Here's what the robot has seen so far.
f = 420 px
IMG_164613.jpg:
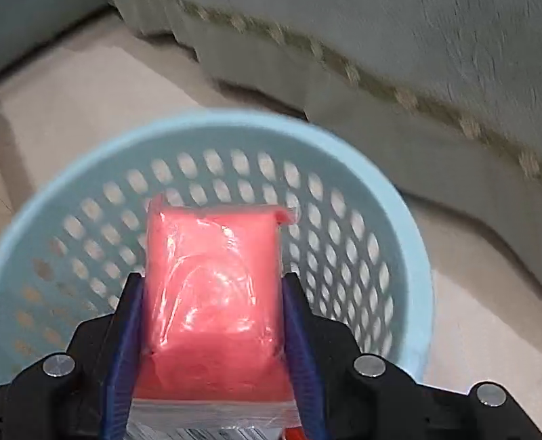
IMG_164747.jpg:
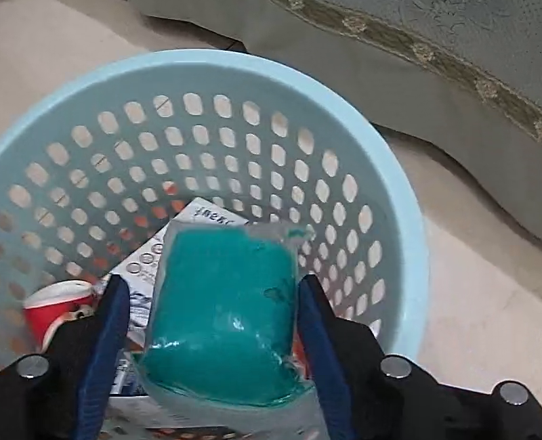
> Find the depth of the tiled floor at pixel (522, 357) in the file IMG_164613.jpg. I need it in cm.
45.5
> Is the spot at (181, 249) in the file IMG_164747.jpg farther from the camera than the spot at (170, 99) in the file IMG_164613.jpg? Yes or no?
No.
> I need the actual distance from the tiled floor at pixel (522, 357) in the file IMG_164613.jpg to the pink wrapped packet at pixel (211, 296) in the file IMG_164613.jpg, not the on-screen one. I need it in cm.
51.9
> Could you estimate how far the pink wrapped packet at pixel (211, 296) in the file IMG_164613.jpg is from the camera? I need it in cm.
10.8
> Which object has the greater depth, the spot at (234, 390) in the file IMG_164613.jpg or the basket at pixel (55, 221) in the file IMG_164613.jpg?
basket at pixel (55, 221) in the file IMG_164613.jpg
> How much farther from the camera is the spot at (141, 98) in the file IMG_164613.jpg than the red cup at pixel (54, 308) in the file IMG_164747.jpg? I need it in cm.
62.8
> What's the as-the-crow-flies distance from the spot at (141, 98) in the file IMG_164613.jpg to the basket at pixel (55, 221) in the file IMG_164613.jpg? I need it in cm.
68.4
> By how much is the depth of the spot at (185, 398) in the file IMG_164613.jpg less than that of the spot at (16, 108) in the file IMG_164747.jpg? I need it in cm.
58.1
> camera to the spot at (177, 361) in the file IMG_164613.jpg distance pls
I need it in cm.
10.3
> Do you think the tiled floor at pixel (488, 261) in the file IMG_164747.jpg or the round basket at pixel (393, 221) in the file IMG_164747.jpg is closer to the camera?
round basket
